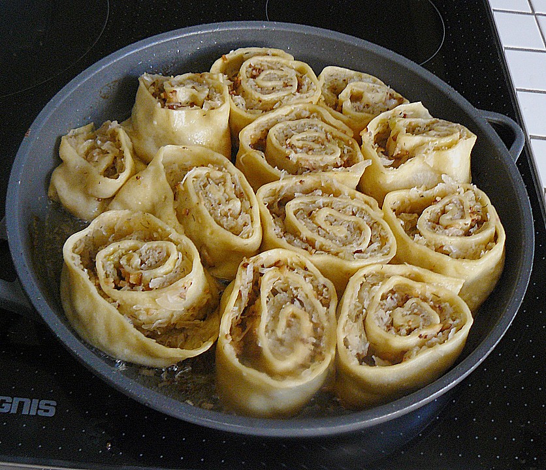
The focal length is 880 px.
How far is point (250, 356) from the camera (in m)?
0.439
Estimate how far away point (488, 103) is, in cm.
60.4
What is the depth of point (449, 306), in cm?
45.5
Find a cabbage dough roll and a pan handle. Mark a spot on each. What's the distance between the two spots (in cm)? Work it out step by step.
Cabbage dough roll: pixel (275, 335), depth ~ 43.8 cm
Pan handle: pixel (510, 127), depth ~ 54.7 cm
Offset in the image plane ~ 18.7 cm
Depth offset = 54.7 - 43.8 = 10.9 cm
Total distance = sqrt(offset in the image plane**2 + depth offset**2) = sqrt(18.7**2 + 10.9**2) = 21.6 cm
